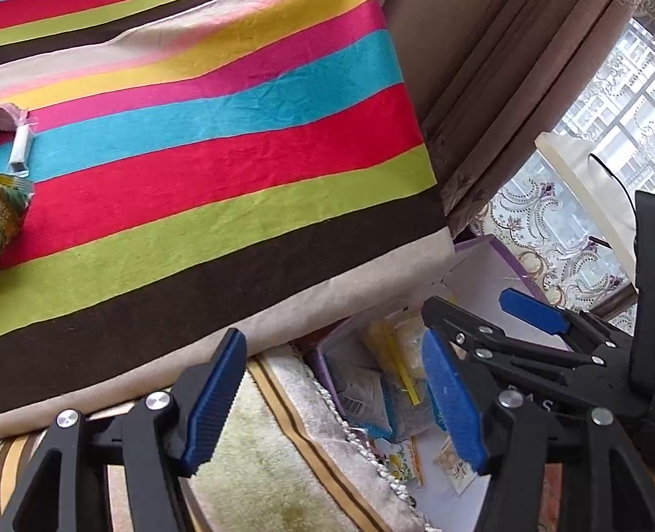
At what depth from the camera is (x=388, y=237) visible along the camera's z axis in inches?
10.97

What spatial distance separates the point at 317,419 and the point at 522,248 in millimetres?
1161

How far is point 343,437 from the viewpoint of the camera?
0.568 feet

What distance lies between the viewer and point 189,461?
63 mm

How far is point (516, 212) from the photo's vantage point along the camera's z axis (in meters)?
1.032

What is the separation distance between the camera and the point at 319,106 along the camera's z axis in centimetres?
31.9

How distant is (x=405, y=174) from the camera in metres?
0.324

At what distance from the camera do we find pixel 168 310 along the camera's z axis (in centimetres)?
17.9

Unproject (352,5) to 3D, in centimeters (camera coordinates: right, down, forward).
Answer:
(2.6, -28.8, 29.0)

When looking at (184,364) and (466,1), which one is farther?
(466,1)

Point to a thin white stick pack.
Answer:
[20, 148]

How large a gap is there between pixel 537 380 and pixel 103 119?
352 millimetres

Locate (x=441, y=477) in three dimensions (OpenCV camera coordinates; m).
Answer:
(0.126, 0.240, 0.308)

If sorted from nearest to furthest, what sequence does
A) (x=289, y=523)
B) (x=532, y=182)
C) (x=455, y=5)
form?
(x=289, y=523), (x=455, y=5), (x=532, y=182)

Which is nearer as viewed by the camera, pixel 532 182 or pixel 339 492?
pixel 339 492

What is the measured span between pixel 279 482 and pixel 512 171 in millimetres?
845

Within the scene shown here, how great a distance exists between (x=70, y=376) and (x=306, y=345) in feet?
0.515

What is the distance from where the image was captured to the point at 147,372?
155 millimetres
